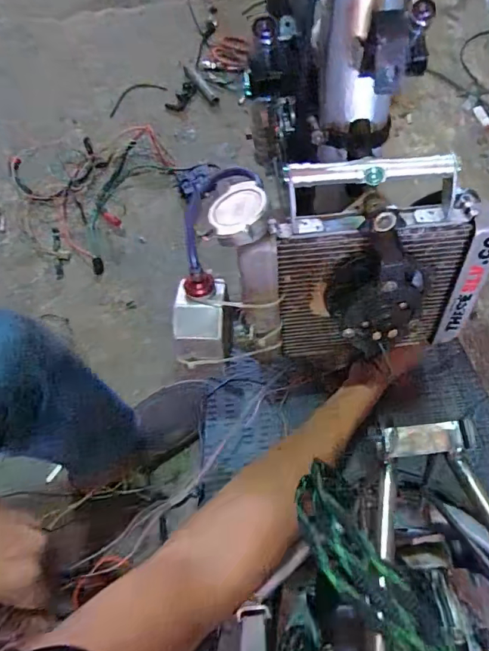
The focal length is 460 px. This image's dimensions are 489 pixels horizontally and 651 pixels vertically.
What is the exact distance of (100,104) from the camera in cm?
112.8

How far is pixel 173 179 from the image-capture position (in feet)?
3.338

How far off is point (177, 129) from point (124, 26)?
35.4 centimetres

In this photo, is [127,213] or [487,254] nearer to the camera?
[487,254]

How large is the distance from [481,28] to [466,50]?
79 millimetres

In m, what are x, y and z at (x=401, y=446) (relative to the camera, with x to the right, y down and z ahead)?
(0.105, 0.080, 0.305)

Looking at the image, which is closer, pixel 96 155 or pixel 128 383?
pixel 128 383

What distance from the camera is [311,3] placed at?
36.3 centimetres

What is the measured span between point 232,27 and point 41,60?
1.602 feet

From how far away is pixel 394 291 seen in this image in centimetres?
38.6

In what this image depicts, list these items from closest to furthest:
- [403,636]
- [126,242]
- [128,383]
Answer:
[403,636] < [128,383] < [126,242]

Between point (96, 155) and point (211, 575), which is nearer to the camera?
point (211, 575)

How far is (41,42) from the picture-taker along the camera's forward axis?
1206 mm

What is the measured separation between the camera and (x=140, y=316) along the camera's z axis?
3.144 ft

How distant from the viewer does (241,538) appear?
1.250 ft

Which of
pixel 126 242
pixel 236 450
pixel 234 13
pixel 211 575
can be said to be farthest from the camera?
pixel 234 13

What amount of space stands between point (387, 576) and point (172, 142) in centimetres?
103.2

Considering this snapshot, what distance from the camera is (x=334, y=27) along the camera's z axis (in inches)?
13.38

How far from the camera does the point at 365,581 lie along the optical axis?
0.909 ft

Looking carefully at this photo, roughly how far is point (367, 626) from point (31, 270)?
92.9 centimetres

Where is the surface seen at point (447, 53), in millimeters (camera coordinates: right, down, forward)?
(502, -672, 1080)

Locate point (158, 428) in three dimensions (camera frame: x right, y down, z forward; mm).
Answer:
(-147, 178, 836)

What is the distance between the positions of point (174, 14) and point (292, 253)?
109.2 centimetres
